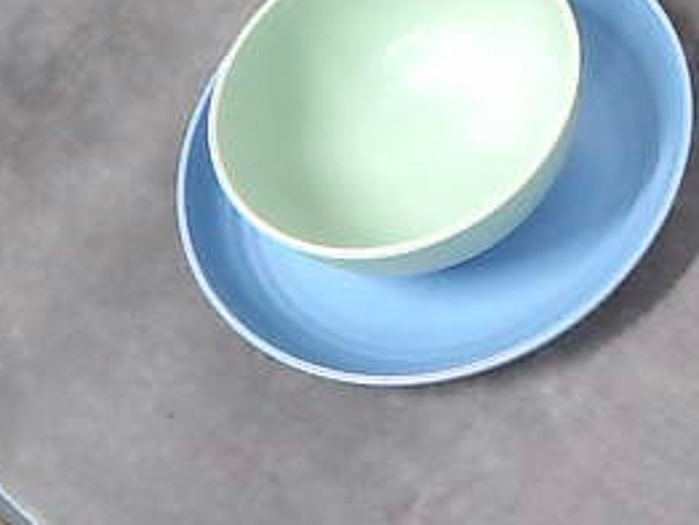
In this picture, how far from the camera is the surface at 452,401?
42 cm
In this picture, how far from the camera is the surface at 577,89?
39 cm
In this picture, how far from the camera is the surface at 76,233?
52 cm
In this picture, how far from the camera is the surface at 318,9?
46 cm
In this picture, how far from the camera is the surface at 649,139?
42 cm
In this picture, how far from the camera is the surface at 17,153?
55 cm
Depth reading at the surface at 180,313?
48 cm
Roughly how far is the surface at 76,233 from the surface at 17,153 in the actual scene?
6 cm
